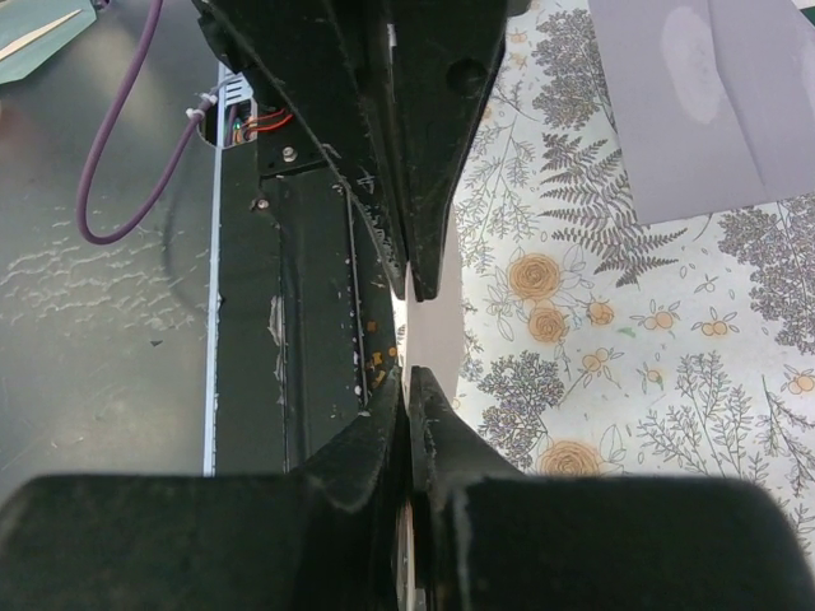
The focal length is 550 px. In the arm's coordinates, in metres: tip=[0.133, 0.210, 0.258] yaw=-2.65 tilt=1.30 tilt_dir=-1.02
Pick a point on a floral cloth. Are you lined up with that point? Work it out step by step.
Floral cloth: at (712, 346)
Spot straight below the gripper: (493, 487)
Gap right in the picture ≈ 0.157 m
Gap up in the picture ≈ 0.090 m
Picture right, in the arm's axes = (cos(yaw), sin(yaw)) = (cos(-2.65), sin(-2.65)) = (-0.882, -0.472)
Picture up, in the arm's axes = (-sin(yaw), cos(yaw)) = (0.472, -0.882)
Move = gap right × picture right + gap up × picture up = 0.157 × (-0.882, -0.472) + 0.090 × (0.472, -0.882) = (-0.096, -0.153) m
Goal = tip + move = (0.133, 0.210) + (-0.096, -0.153) = (0.037, 0.057) m
Length of the move = √((-0.096)² + (-0.153)²) = 0.181 m
Lined up (within 0.02 m)? 0.181 ≥ 0.02, so no
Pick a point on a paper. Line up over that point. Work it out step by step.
Paper: at (712, 63)
Spot straight below the gripper: (493, 487)
Gap right in the picture ≈ 0.194 m
Gap up in the picture ≈ 0.309 m
Picture right, in the arm's axes = (cos(yaw), sin(yaw)) = (cos(-2.65), sin(-2.65)) = (-0.882, -0.472)
Picture up, in the arm's axes = (-sin(yaw), cos(yaw)) = (0.472, -0.882)
Move = gap right × picture right + gap up × picture up = 0.194 × (-0.882, -0.472) + 0.309 × (0.472, -0.882) = (-0.025, -0.364) m
Goal = tip + move = (0.133, 0.210) + (-0.025, -0.364) = (0.108, -0.154) m
Length of the move = √((-0.025)² + (-0.364)²) = 0.365 m
Lined up to begin with (within 0.02 m)? 0.365 ≥ 0.02, so no
